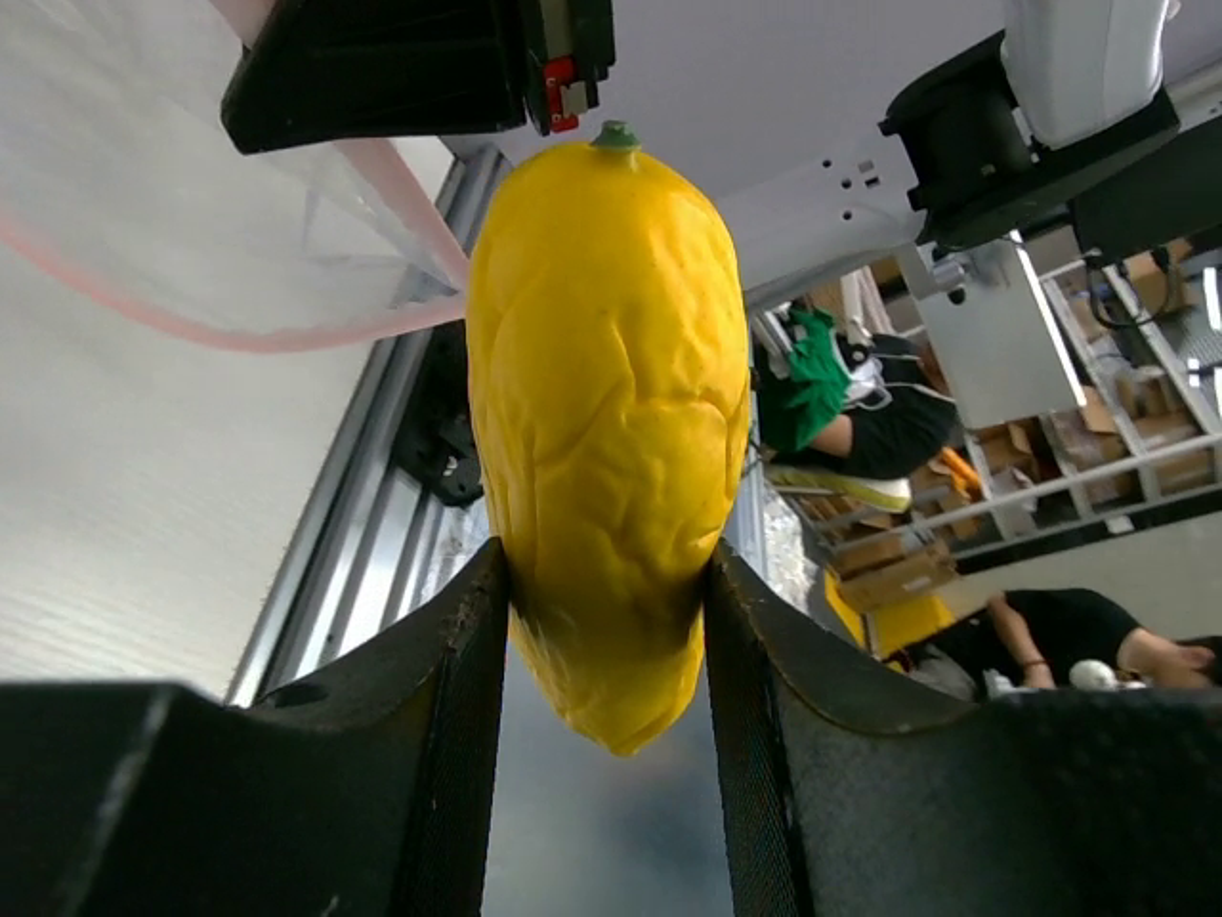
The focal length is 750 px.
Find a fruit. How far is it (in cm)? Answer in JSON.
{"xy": [604, 297], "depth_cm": 10.2}
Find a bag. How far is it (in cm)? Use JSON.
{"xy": [226, 262], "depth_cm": 42.6}
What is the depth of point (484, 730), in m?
0.098
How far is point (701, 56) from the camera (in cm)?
66.7
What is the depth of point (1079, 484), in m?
4.368
